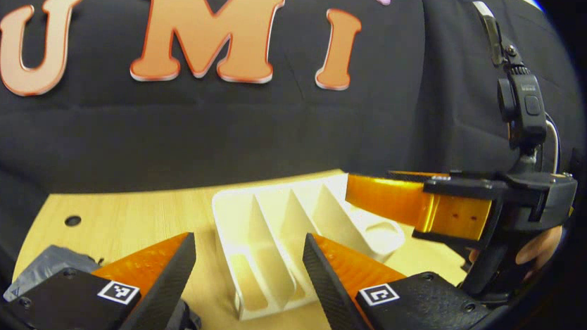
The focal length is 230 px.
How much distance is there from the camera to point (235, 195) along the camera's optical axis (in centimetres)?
39.1

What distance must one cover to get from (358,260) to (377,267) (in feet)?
0.041

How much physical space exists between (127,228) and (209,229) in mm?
213

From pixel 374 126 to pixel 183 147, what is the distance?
0.743m

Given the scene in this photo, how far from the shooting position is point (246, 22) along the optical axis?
469mm

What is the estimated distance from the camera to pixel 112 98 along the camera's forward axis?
40.5 cm

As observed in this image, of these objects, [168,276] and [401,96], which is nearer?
[168,276]

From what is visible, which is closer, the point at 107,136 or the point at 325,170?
the point at 107,136

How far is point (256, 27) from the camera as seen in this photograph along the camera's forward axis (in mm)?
491

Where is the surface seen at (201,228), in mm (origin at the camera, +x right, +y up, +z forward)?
(-222, -186, 511)

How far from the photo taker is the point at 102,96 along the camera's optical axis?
15.20 inches

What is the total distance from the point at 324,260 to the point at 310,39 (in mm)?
662

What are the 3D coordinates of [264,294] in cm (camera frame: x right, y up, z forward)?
(-3.9, -28.0, 36.1)

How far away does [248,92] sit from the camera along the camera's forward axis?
585 millimetres

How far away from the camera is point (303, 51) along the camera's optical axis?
58.7 cm

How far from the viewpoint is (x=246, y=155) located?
27.58 inches

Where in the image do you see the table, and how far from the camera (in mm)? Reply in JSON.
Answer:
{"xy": [136, 220], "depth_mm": 460}

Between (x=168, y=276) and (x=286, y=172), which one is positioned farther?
(x=286, y=172)
